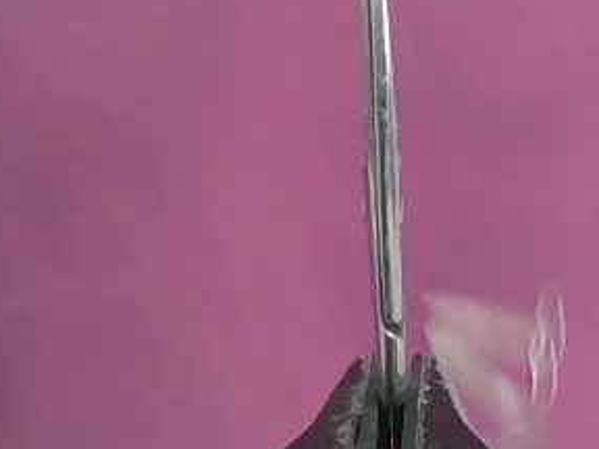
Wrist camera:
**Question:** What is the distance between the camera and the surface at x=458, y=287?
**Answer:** 0.410 m

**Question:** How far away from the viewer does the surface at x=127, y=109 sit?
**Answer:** 0.279 m

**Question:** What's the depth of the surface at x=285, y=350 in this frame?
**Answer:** 0.332 m

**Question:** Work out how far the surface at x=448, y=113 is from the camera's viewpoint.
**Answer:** 0.398 m

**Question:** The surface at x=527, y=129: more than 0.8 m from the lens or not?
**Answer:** no

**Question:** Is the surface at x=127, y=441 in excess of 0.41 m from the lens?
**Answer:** no

